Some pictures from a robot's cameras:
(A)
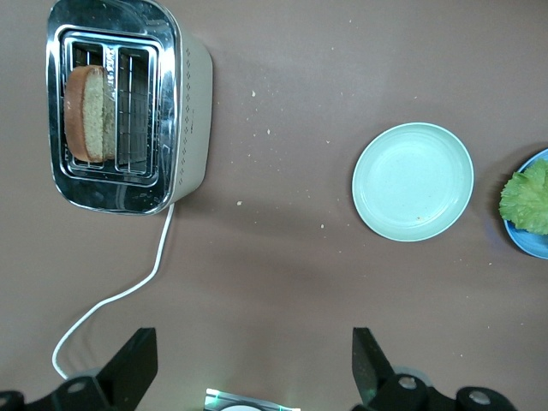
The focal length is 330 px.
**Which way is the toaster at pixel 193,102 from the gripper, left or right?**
Left

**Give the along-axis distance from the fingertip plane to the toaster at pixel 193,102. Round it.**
28 cm

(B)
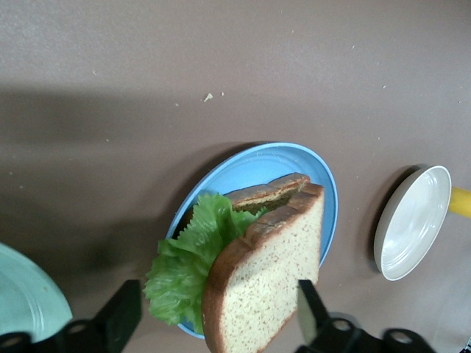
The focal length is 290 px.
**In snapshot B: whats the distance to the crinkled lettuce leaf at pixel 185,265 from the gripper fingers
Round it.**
6 cm

